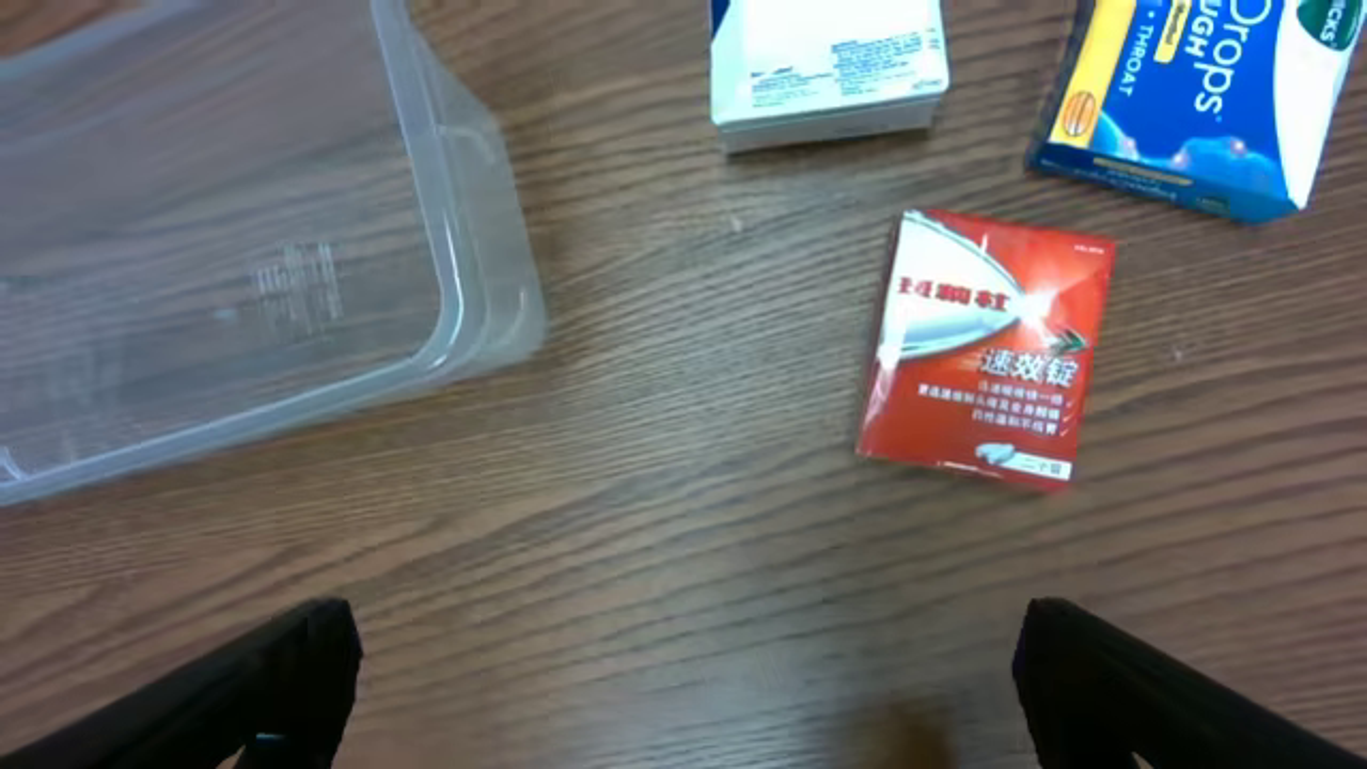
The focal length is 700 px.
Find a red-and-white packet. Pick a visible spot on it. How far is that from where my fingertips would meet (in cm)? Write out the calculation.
Where the fingertips would meet: pixel (675, 636), depth ≈ 9.5 cm
Red-and-white packet: pixel (994, 302), depth ≈ 23.5 cm
Forward = object depth − fingertip depth = 23.5 − 9.5 = 14.0 cm
Right of the fingertips ≈ 10.8 cm
Down from the fingertips ≈ -6.2 cm
Total distance = √(forward² + right² + down²) = √(14.0² + 10.8² + (-6.2)²) = 18.7 cm
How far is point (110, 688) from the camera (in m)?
0.329
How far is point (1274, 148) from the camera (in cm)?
22.0
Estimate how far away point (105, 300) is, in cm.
33.0
